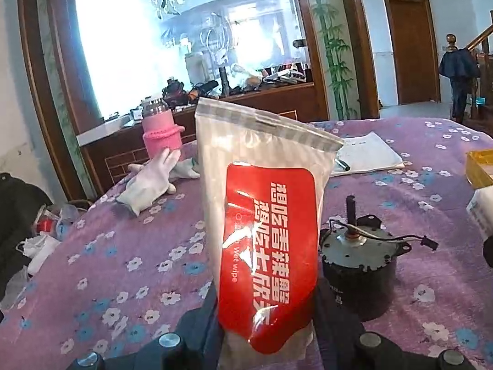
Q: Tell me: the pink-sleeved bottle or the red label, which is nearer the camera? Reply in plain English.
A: Comparing how far the pink-sleeved bottle and the red label are from the camera, the nearer is the red label.
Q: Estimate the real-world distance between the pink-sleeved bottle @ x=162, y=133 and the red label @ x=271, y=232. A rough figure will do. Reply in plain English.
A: The red label @ x=271, y=232 lies at a distance from the pink-sleeved bottle @ x=162, y=133 of about 0.50 metres.
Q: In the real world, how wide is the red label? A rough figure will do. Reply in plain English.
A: The breadth of the red label is about 0.04 metres.
